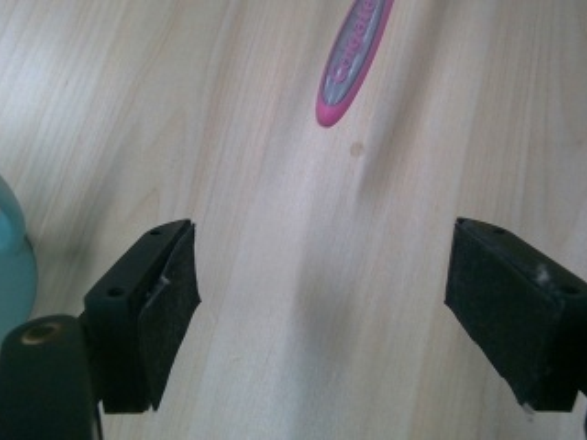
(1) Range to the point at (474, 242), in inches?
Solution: Around 3.6 inches.
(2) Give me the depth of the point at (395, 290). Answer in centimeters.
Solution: Around 15.7 centimeters.
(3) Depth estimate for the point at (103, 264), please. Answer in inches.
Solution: Around 7.3 inches.
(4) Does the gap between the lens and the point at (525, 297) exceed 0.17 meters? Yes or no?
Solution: No.
